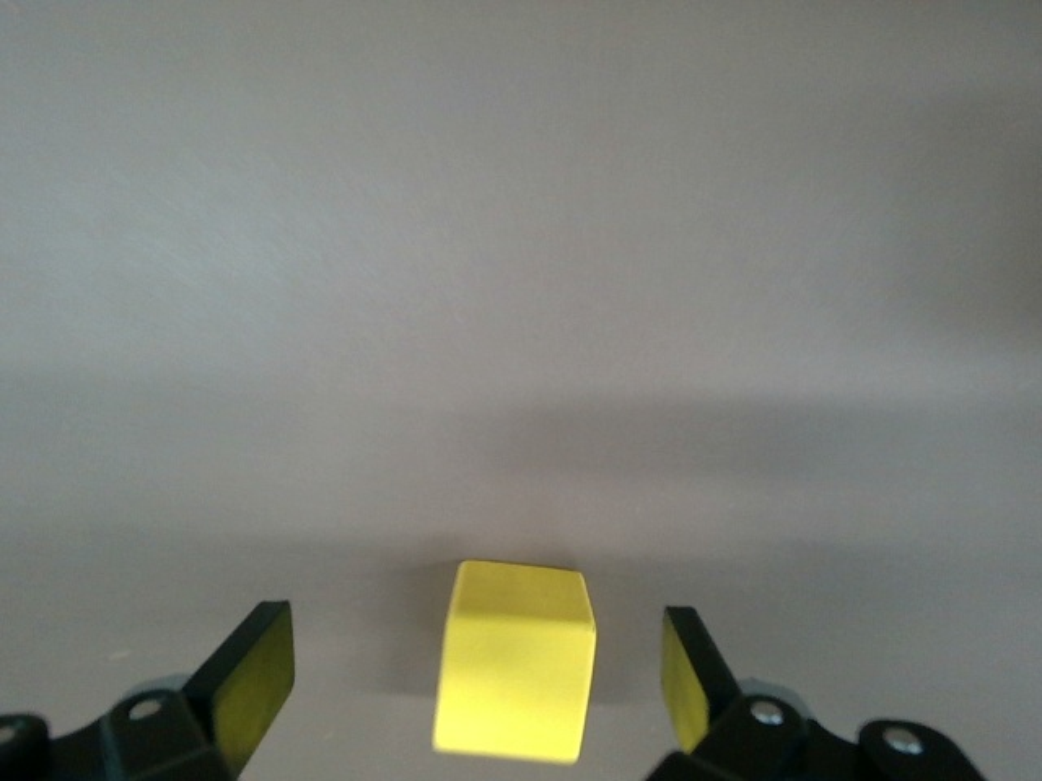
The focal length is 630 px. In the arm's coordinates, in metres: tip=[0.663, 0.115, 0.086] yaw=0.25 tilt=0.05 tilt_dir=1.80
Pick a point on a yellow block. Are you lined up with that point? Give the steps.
Yellow block: at (513, 659)
Going straight down, the gripper lands at: (495, 529)
Error right in the image ≈ 0.006 m
Error up in the image ≈ -0.033 m
Image right, in the arm's axes = (cos(yaw), sin(yaw)) = (cos(0.25), sin(0.25)) = (0.969, 0.247)
Image up, in the arm's axes = (-sin(yaw), cos(yaw)) = (-0.247, 0.969)
Move = error right · image right + error up · image up = 0.006 · (0.969, 0.247) + (-0.033) · (-0.247, 0.969) = (0.014, -0.030) m
Target = tip + move = (0.663, 0.115) + (0.014, -0.030) = (0.677, 0.085) m
Distance to move = √(0.014² + (-0.030)²) = 0.033 m
Lined up (within 0.02 m)? 0.033 ≥ 0.02, so no
